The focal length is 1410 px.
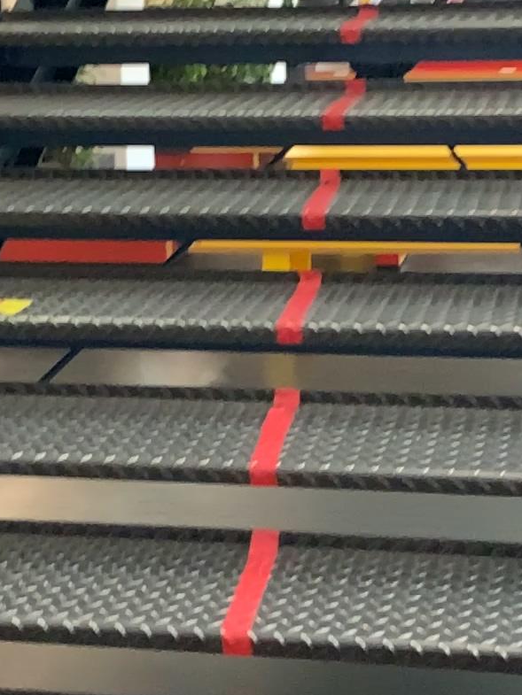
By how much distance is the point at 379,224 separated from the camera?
9.72 feet

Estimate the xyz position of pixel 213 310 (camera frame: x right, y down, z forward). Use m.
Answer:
(-0.10, -0.08, 2.91)

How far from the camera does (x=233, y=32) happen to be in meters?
3.45

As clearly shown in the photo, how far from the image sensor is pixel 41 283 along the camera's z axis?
121 inches

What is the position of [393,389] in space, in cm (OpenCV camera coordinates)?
(25, 8, 263)

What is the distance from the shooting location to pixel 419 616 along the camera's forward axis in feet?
7.46

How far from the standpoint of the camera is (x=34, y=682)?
7.95ft

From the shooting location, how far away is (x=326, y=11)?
3493 mm

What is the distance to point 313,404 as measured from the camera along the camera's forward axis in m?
2.65

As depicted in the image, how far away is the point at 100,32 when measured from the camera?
3521 mm

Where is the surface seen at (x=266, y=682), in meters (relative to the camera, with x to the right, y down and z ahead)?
(0.01, 0.54, 2.30)

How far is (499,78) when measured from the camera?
3.14m
